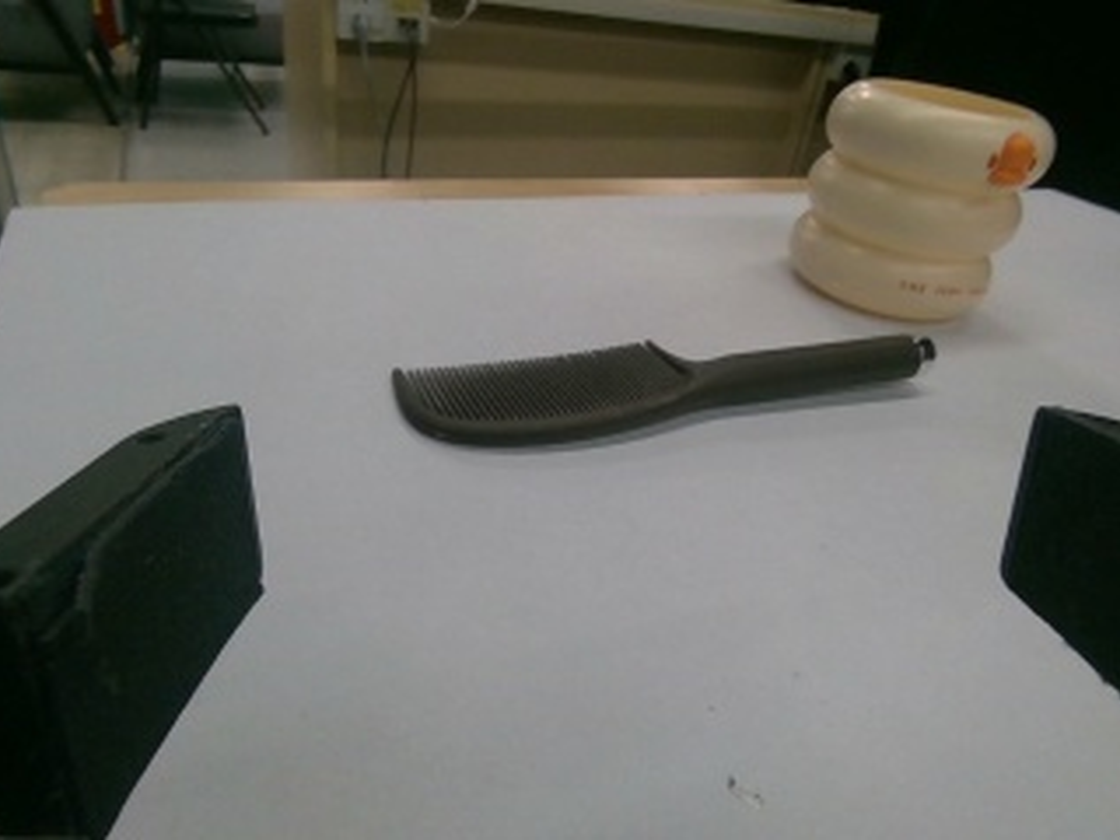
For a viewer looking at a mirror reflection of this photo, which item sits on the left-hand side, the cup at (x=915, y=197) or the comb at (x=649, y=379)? the cup
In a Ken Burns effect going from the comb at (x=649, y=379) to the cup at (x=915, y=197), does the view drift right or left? right
